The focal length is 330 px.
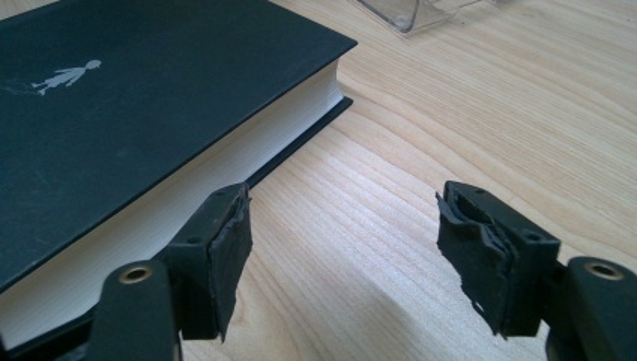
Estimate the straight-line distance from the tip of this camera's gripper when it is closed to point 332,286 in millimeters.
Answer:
37

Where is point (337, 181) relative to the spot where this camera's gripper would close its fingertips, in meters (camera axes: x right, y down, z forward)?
(0.000, -0.006, 0.042)

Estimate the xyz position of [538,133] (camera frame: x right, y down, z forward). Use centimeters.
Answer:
(12.0, -2.6, 17.7)

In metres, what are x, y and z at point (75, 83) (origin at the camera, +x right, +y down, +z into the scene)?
(-0.100, -0.040, 0.134)

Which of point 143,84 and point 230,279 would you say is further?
point 143,84

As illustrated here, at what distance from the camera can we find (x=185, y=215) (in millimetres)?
120

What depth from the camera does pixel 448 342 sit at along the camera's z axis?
0.114m

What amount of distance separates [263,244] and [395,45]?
0.545ft

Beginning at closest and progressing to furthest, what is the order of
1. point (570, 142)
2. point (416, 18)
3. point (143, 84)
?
point (143, 84) < point (570, 142) < point (416, 18)

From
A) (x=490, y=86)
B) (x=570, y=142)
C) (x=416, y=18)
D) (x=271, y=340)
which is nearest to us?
(x=271, y=340)

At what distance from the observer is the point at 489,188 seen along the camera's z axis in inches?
6.05

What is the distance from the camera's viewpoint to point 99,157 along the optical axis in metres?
0.111

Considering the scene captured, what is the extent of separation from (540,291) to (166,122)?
12.4 cm

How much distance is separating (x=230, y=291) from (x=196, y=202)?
0.199 ft

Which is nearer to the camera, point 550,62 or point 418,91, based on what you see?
point 418,91

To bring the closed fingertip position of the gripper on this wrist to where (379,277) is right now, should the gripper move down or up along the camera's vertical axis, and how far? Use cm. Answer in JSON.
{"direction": "down", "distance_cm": 3.1}

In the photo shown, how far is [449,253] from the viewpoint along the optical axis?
0.294ft

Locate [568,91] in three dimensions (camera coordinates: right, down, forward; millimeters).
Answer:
(154, -55, 199)

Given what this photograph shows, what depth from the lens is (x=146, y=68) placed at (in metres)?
0.140

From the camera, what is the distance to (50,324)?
90 mm

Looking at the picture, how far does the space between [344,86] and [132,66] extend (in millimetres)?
111

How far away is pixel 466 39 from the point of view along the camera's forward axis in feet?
0.756

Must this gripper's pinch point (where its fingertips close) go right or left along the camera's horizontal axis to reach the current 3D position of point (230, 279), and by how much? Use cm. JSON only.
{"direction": "left", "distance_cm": 2.9}

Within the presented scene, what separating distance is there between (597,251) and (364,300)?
4.01 inches

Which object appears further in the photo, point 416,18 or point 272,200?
point 416,18

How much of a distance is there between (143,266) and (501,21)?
28.8 cm

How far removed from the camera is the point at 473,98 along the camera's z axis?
19.2 centimetres
